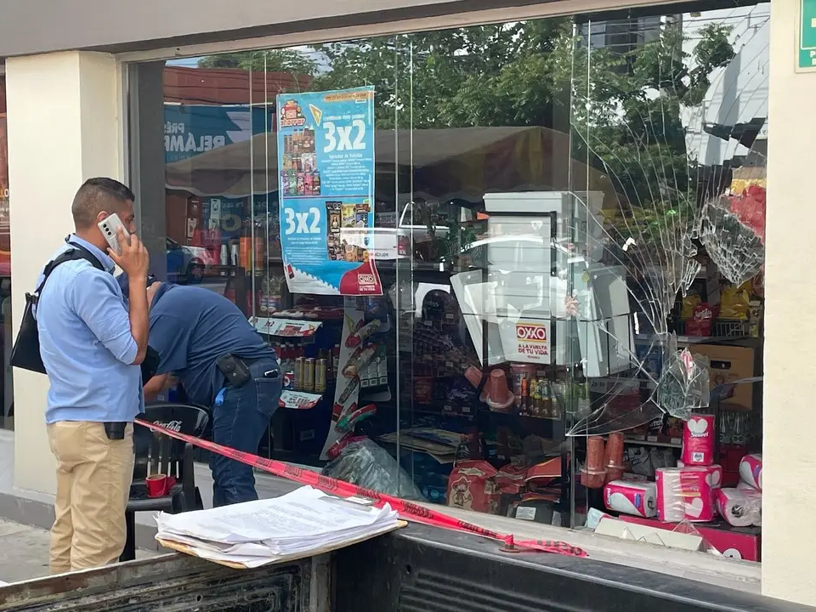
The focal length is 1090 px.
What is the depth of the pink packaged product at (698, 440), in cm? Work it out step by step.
Edge pixels: (699, 414), (697, 465)
Real size ≈ 25.7 cm
Apparent size = sqrt((699 - 697)^2 + (465 - 414)^2) = 51 px
Depth = focal length * real size / apparent size = 1090 * 25.7 / 51 = 549.3 cm
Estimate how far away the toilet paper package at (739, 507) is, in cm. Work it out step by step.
Edge pixels: (717, 507), (761, 507)
Real size ≈ 21.5 cm
Apparent size = 761 - 717 = 44 px
Depth = focal length * real size / apparent size = 1090 * 21.5 / 44 = 532.6 cm
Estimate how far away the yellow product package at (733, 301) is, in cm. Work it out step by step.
Edge pixels: (730, 285), (730, 319)
Real size ≈ 16.9 cm
Apparent size = 319 - 285 = 34 px
Depth = focal length * real size / apparent size = 1090 * 16.9 / 34 = 541.8 cm
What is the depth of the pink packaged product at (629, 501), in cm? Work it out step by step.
Edge pixels: (602, 496), (655, 500)
Real size ≈ 27.2 cm
Apparent size = sqrt((655 - 602)^2 + (500 - 496)^2) = 53 px
Depth = focal length * real size / apparent size = 1090 * 27.2 / 53 = 559.4 cm
